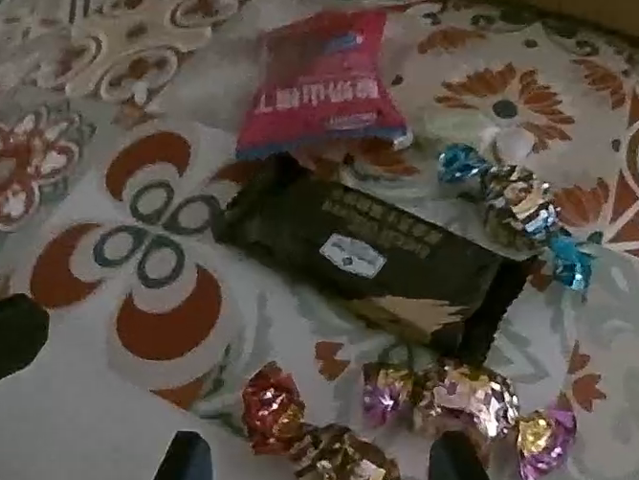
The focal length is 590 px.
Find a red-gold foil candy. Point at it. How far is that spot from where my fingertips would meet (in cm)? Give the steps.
Where the fingertips would meet: pixel (325, 449), depth ≈ 12.9 cm
Red-gold foil candy: pixel (271, 398), depth ≈ 14.5 cm
Ahead = object depth - fingertip depth = 14.5 - 12.9 = 1.6 cm
Right of the fingertips ≈ -1.3 cm
Down from the fingertips ≈ -0.9 cm
Total distance = sqrt(ahead^2 + right^2 + down^2) = sqrt(1.6^2 + (-1.3)^2 + (-0.9)^2) = 2.2 cm
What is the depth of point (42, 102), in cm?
24.5
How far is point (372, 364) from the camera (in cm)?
15.0
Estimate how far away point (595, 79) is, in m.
0.213
